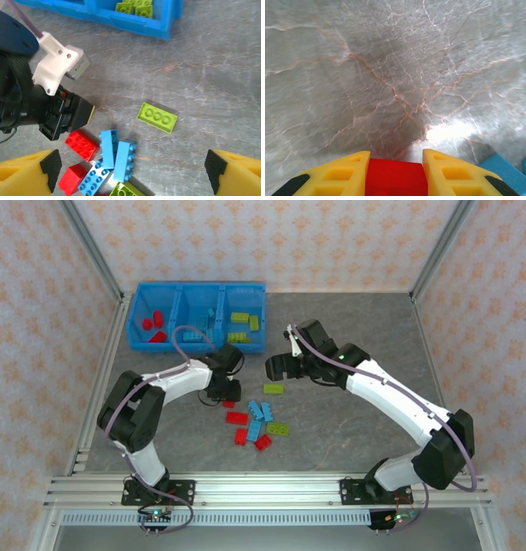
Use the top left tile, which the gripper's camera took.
(1) In the left-right direction, how far is the green lego @ (157, 117) from the fingers? Tell me briefly.
Solution: About 4.4 centimetres to the right, I think.
(2) If we only count the gripper's forward direction, how far is the green lego @ (157, 117) from the fingertips? Tell me briefly.
Solution: Roughly 16.7 centimetres ahead of the tips.
